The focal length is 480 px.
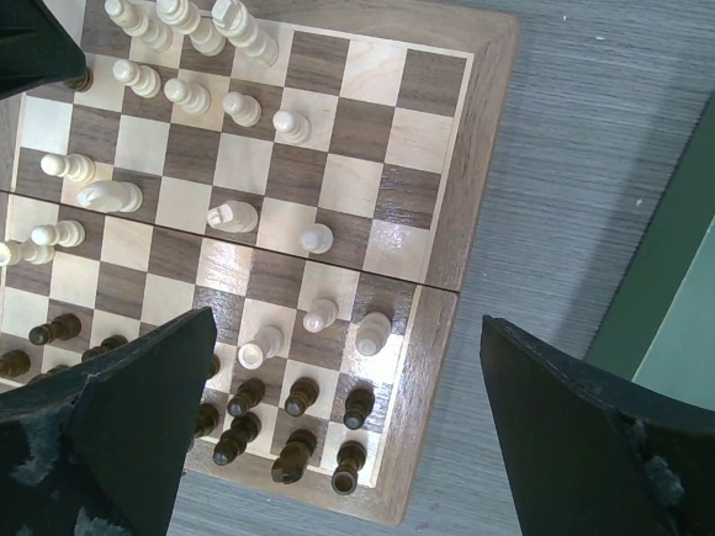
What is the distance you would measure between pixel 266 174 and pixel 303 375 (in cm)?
11.4

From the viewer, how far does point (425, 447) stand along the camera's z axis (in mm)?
294

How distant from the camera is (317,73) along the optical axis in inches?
10.01

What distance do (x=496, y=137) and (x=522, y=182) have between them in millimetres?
37

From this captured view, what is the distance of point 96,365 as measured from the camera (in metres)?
0.10

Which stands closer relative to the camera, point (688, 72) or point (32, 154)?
point (688, 72)

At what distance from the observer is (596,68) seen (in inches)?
10.20

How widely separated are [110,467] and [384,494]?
21.7 cm

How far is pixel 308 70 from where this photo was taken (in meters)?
0.26

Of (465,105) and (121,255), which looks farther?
(121,255)

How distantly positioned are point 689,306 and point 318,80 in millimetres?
235

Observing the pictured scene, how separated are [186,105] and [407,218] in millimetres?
129

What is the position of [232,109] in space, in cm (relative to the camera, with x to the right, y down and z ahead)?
(-6.1, -7.8, 23.5)

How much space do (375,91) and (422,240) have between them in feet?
0.27

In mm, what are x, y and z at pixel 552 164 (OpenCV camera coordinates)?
(108, -57, 267)

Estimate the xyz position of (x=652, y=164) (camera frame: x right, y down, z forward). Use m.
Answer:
(0.160, -0.056, 0.260)

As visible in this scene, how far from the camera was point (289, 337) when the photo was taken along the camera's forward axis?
10.66 inches

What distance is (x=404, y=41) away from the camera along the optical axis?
24.7cm

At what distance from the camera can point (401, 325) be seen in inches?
10.31

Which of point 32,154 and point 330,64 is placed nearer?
point 330,64

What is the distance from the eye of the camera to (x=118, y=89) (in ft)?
0.88
